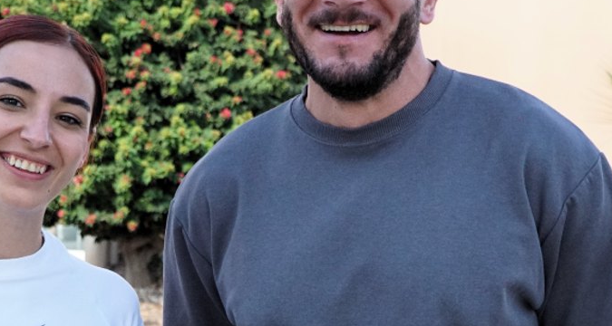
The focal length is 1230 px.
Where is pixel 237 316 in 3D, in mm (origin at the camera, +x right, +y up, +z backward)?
(-124, -277, -2222)

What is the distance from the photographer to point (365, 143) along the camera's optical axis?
221 centimetres

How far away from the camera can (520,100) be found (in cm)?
223

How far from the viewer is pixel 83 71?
7.48 feet

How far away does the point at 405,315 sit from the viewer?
81.9 inches

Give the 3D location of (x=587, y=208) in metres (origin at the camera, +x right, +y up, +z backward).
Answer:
(0.47, -0.08, -2.12)

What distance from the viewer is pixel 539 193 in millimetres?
2131

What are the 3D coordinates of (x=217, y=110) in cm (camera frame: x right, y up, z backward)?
(-60, 35, -833)

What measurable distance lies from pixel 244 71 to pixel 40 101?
6244 millimetres

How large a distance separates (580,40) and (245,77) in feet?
14.4

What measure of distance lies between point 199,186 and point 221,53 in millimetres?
5981

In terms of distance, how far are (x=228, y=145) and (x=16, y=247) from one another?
0.45 m

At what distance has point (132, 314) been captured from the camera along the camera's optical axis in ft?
7.74

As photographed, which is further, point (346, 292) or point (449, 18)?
point (449, 18)

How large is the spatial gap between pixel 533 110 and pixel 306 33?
1.39 ft

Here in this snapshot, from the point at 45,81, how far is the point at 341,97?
0.54 m

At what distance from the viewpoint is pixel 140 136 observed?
8008mm

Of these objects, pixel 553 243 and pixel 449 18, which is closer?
pixel 553 243

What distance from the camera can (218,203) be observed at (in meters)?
2.31

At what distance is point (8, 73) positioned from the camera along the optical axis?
2.20 meters
